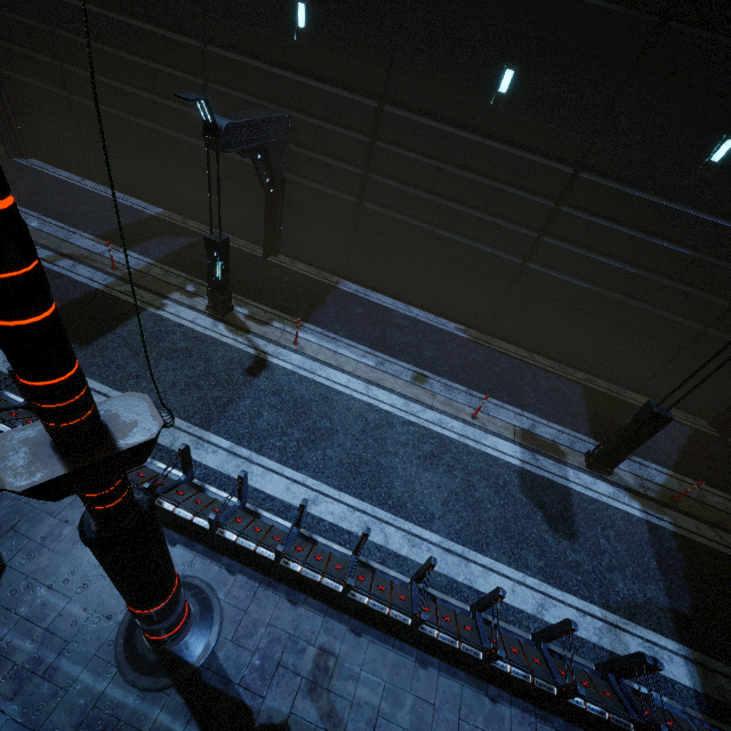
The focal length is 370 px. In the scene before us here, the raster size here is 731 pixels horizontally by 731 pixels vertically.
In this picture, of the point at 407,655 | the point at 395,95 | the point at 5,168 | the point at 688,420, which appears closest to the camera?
the point at 407,655

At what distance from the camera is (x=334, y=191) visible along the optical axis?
42.0 ft

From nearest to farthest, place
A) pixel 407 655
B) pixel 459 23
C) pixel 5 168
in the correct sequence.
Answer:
pixel 407 655 → pixel 459 23 → pixel 5 168

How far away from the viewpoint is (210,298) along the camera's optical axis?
36.1ft

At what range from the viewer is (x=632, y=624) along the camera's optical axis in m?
7.39

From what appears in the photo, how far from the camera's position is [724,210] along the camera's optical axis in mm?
9906

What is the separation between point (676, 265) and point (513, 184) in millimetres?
5374

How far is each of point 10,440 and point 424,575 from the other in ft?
20.1

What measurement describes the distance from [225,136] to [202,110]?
1.58 m

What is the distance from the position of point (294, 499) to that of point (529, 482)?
5.98m

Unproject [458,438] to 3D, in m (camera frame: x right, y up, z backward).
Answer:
(2.53, -1.98, -9.95)

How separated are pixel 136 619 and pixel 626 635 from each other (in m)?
8.71

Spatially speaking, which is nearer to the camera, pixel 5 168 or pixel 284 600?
pixel 284 600

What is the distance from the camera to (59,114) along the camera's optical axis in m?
14.6

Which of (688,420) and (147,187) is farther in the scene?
(147,187)

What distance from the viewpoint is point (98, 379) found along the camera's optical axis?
28.4 feet

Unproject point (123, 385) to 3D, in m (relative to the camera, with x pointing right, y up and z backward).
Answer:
(-5.75, -0.48, -8.70)

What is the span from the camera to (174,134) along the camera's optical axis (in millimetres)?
13391

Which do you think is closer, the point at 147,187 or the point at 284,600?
the point at 284,600

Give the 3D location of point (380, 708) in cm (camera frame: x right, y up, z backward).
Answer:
(24, -524, -558)

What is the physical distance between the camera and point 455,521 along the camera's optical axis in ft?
26.7

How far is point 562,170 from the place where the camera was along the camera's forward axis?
34.0 ft

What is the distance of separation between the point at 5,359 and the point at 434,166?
12.4 metres
